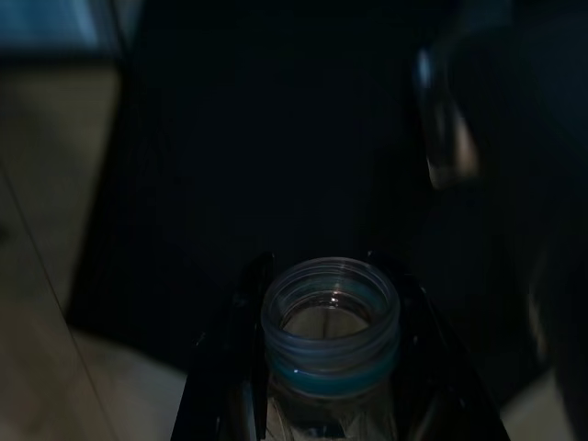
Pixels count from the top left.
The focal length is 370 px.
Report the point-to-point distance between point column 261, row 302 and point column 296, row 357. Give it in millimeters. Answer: 14
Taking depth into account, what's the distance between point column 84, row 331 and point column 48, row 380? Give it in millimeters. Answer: 210
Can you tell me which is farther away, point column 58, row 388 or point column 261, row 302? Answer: point column 58, row 388
